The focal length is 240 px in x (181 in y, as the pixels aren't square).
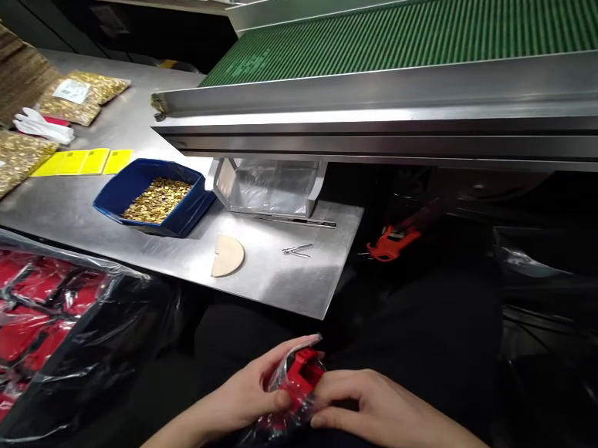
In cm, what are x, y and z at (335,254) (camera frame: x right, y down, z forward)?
(6.7, 7.6, 45.5)

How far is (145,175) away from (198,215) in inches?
5.84

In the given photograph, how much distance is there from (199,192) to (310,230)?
0.226 metres

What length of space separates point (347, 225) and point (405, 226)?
0.516 feet

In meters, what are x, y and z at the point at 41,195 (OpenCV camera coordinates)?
(-0.565, -0.083, 0.522)

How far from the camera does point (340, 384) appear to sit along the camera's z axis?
11.02 inches

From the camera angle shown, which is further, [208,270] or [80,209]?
[80,209]

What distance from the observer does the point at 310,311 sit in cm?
41.6

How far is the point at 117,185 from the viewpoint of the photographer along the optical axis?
43.7 centimetres

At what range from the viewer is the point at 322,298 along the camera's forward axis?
0.423 m

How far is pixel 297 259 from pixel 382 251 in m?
0.190

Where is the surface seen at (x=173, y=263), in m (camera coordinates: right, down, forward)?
(-0.237, 0.098, 0.454)

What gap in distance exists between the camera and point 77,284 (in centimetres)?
40.9

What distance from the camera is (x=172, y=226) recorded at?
417mm

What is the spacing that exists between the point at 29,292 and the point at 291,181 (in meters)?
0.526

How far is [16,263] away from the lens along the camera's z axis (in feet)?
1.372

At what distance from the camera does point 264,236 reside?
0.473 meters

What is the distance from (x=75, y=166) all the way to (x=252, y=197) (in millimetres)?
443

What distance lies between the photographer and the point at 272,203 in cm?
48.2
